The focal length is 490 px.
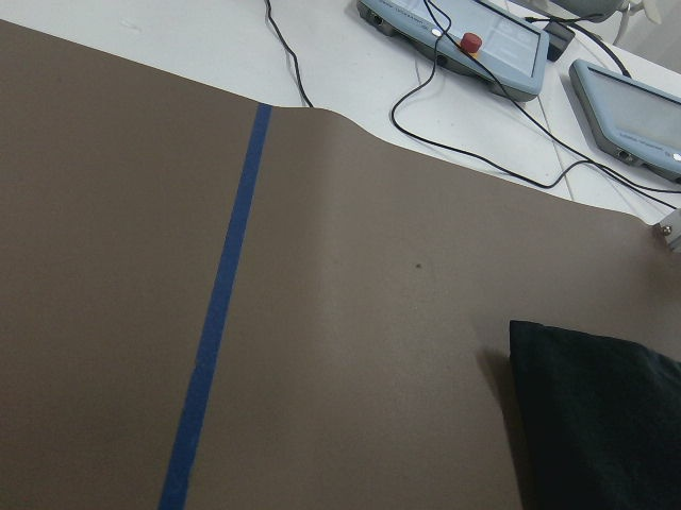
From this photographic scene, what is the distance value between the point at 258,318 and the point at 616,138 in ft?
2.146

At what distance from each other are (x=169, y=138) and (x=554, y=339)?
277 mm

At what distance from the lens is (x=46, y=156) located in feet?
0.910

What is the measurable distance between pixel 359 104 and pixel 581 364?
15.69 inches

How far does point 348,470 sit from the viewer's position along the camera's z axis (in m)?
0.235

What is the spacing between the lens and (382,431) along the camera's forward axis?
0.252 metres

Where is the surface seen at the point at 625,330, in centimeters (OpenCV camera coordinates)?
(20.8, 5.4, 36.1)

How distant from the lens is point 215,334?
0.251 meters

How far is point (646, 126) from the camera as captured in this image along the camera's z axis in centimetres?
76.5

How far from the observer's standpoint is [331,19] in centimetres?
68.5

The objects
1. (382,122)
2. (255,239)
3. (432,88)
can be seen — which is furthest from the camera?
(432,88)

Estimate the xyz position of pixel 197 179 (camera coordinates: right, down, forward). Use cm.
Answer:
(-8.8, -4.9, 30.5)

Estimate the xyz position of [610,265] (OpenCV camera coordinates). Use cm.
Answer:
(21.8, 0.6, 40.1)

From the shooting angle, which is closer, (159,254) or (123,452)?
(123,452)

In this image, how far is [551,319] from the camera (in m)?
0.342

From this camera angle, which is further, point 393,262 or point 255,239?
point 393,262

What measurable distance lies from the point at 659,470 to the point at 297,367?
0.228 metres

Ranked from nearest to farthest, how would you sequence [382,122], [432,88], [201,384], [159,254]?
1. [201,384]
2. [159,254]
3. [382,122]
4. [432,88]

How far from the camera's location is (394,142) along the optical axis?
0.574 metres

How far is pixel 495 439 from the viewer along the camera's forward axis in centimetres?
27.2

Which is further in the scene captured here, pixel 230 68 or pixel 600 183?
pixel 600 183

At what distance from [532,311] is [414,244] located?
0.094 meters

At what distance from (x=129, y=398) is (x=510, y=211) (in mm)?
304
